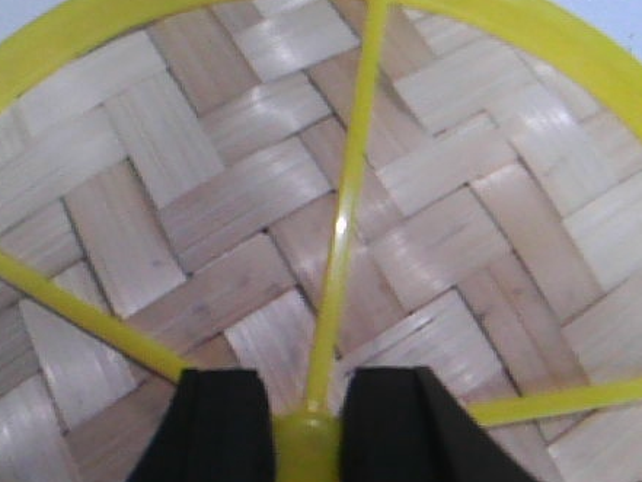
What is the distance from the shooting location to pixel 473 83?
0.172 metres

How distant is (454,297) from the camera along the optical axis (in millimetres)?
153

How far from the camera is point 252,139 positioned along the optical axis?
0.160m

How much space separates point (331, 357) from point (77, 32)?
9.6 cm

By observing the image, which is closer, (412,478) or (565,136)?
(412,478)

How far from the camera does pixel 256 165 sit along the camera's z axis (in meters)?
0.158

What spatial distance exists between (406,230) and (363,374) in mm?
50

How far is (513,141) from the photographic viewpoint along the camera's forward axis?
0.168 metres

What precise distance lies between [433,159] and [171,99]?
2.43 inches

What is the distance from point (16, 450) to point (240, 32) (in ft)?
0.341

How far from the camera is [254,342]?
14.5 cm

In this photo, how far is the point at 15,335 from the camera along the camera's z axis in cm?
14.6

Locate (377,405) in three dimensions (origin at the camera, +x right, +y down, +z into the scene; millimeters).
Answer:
(8, 24, 107)

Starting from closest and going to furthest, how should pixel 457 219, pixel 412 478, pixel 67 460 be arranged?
1. pixel 412 478
2. pixel 67 460
3. pixel 457 219

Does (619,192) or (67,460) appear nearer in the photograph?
(67,460)

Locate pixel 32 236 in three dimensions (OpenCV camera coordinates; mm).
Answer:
(-62, -1, 153)

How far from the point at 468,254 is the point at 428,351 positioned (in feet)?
0.077

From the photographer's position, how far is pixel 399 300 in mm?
152

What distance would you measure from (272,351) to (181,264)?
2.7 cm

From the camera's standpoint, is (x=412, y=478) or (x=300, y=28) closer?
(x=412, y=478)

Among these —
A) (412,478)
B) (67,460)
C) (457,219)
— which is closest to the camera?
(412,478)

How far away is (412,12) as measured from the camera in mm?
175

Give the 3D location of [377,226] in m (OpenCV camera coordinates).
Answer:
(0.012, -0.003, 0.156)
